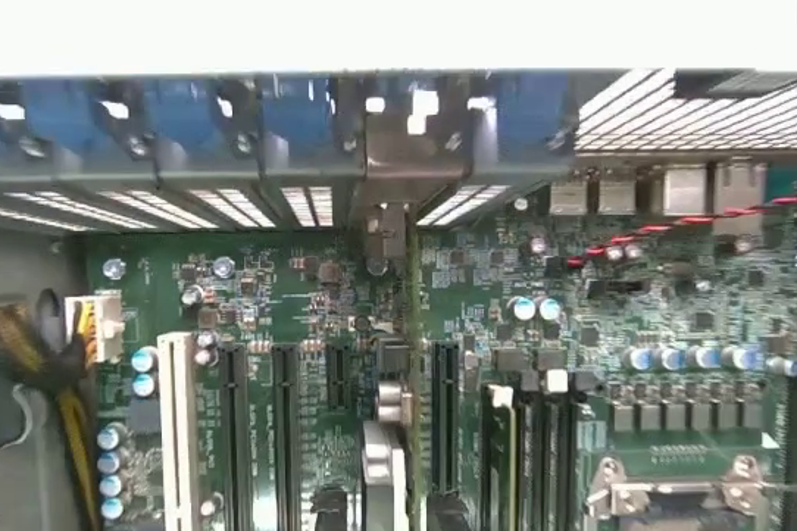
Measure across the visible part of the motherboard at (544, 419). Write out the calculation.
True size ≈ 27.5 cm
Endpoints: (97, 464), (789, 396)
Size in pixels = √((789 - 97)² + (464 - 396)²) = 695 px
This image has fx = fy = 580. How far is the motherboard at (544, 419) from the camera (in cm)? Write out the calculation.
Depth = focal length × true size / size in pixels = 580 × 27.5 / 695 = 22.9 cm
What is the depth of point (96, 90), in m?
0.101
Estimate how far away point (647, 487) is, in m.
0.228
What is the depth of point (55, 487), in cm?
20.6
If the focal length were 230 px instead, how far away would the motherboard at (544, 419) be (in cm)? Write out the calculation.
Depth = focal length × true size / size in pixels = 230 × 27.5 / 695 = 9.1 cm
